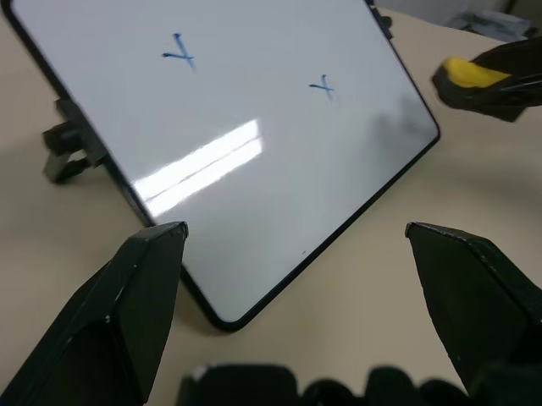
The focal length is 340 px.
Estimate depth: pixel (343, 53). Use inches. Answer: 10.8 inches
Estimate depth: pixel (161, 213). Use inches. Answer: 6.6 inches
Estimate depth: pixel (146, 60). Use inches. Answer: 7.2 inches
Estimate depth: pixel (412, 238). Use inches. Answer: 4.1 inches
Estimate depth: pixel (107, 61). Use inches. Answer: 6.8 inches
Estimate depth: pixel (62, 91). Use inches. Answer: 6.2 inches
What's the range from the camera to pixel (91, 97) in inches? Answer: 6.4 inches
